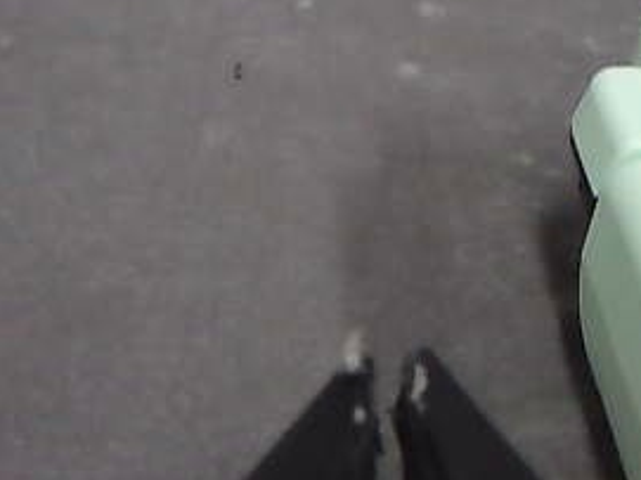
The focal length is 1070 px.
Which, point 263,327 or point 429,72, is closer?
point 263,327

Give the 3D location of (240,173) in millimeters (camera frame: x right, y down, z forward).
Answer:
(-30, -25, 397)

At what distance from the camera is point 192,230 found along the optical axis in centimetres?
36.7

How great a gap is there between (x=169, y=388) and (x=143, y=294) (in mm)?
42

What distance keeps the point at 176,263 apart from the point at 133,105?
0.106m

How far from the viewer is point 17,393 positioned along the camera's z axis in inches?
11.92

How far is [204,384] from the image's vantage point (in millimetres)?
310

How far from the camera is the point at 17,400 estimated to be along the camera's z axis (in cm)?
30.1

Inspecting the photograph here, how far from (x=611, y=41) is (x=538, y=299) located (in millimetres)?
215

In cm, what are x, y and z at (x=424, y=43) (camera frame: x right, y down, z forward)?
(4.9, -9.2, 49.7)

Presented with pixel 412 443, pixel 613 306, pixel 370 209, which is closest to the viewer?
pixel 412 443

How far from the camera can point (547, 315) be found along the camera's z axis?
34.1cm

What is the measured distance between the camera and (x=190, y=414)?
0.300 meters

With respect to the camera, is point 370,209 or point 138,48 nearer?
point 370,209

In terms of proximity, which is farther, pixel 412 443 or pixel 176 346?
pixel 176 346

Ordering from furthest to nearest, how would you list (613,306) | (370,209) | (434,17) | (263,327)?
(434,17) > (370,209) > (263,327) > (613,306)

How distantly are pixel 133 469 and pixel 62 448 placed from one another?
0.79 inches

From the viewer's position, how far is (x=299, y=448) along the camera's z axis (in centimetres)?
9.9

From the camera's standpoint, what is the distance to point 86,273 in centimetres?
34.6

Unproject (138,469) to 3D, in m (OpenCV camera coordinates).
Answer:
(-0.046, 0.058, 0.284)

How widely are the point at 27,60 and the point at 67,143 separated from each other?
0.071m

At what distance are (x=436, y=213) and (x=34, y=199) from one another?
0.458 ft

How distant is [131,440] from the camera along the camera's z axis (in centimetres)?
29.1
